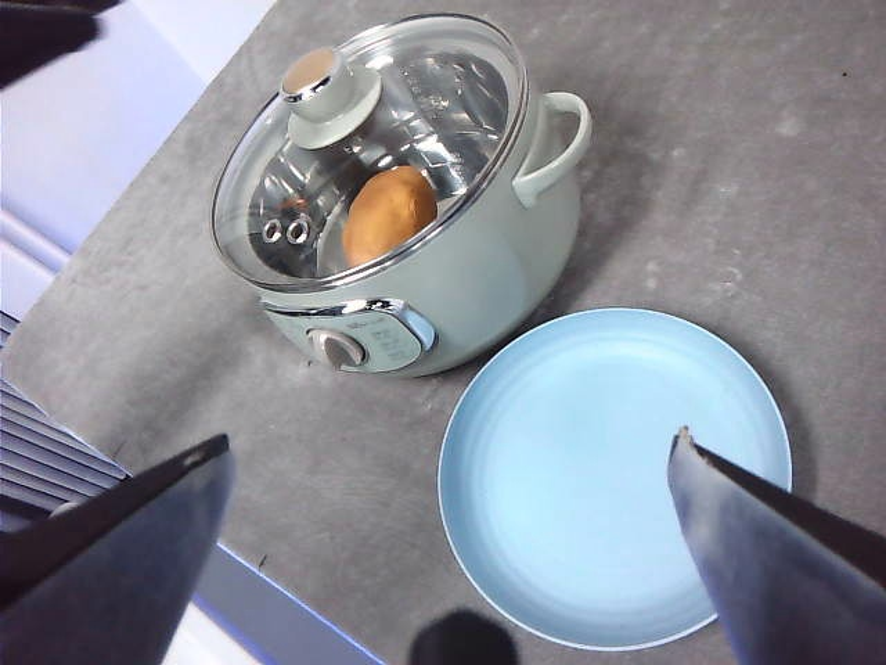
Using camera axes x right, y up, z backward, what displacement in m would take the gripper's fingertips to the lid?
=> [-0.023, 0.205, -0.338]
